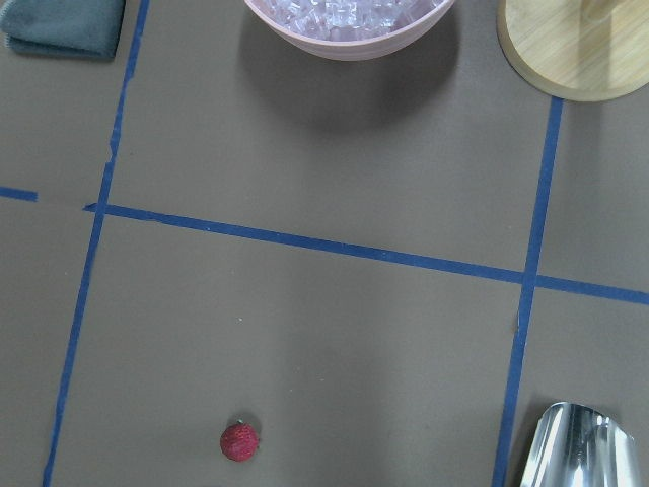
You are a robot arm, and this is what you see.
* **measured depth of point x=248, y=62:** 442 mm
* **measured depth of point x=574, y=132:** 394 mm
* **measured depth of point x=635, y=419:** 371 mm
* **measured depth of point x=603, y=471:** 356 mm
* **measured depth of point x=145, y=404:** 432 mm
